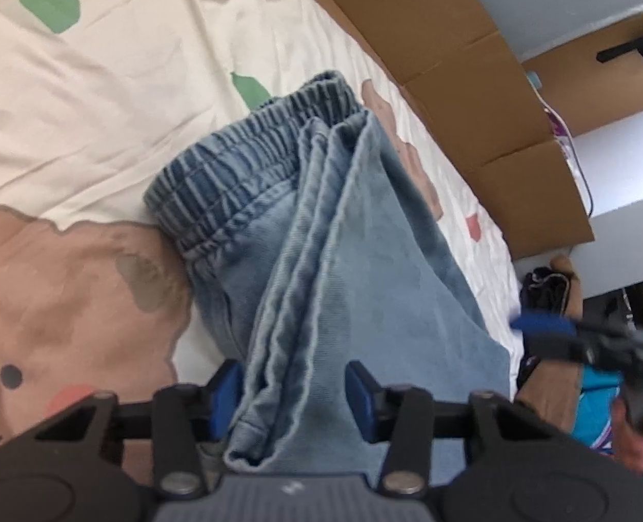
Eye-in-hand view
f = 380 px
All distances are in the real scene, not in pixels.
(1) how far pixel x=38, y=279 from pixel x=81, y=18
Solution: 17.2 centimeters
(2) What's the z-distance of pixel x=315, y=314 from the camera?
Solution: 15.0 centimeters
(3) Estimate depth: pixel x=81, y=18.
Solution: 16.9 centimeters
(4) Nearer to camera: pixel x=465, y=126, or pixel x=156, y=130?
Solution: Pixel x=156, y=130
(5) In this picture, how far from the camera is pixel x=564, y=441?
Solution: 6.3 centimeters
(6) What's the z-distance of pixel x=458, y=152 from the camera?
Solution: 67.9 centimeters
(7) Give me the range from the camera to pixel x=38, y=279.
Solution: 13.4 centimeters
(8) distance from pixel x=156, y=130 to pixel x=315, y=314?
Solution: 14.7 centimeters
